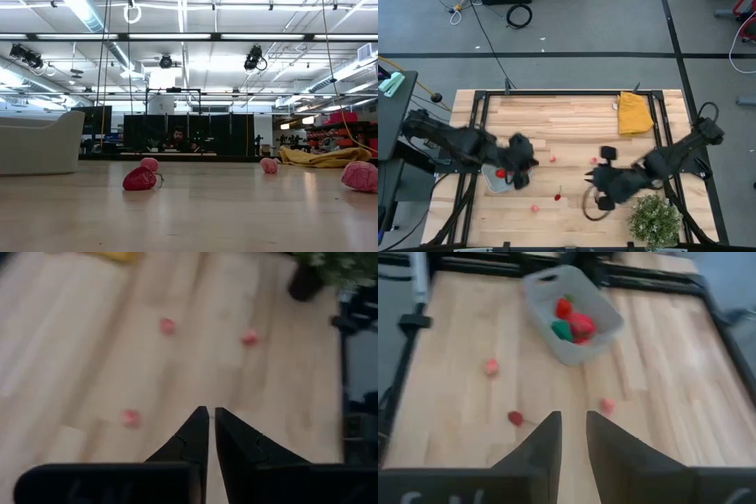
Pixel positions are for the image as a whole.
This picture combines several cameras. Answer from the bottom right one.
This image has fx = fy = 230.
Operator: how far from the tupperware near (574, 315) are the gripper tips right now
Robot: 40.4 cm
